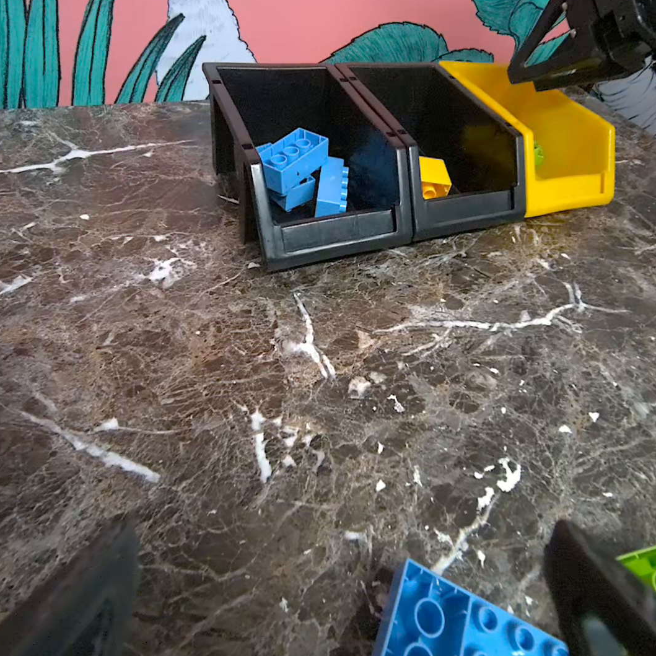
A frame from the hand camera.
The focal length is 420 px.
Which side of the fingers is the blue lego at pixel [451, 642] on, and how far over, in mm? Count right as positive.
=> +49
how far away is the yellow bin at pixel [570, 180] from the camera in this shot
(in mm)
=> 395
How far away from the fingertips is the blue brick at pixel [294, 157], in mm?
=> 297
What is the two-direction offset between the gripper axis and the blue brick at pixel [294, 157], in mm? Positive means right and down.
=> [-31, -36]
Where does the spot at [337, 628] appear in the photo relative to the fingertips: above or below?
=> below
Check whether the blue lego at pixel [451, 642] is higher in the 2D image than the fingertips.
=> no
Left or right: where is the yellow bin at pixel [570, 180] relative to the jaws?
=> right
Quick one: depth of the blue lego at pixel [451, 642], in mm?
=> 174
